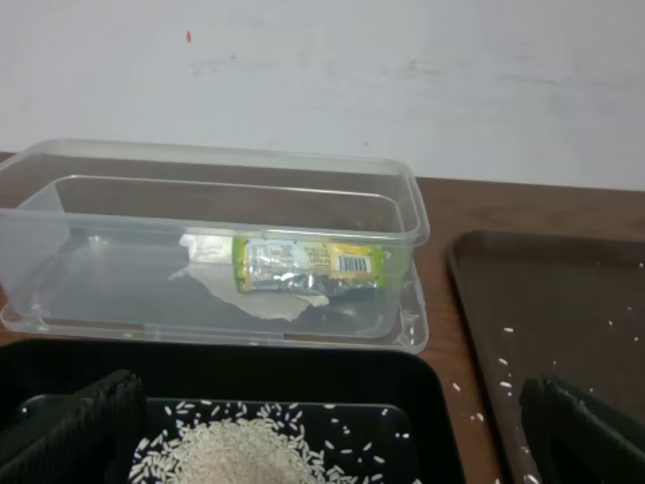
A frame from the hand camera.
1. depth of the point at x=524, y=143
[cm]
58.1 cm
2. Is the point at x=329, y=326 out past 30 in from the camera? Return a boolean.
false
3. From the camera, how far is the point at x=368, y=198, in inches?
15.3 in
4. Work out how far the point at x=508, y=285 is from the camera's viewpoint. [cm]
39.9 cm
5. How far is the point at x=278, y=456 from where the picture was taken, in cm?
25.0 cm
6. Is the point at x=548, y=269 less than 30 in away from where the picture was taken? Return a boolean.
true
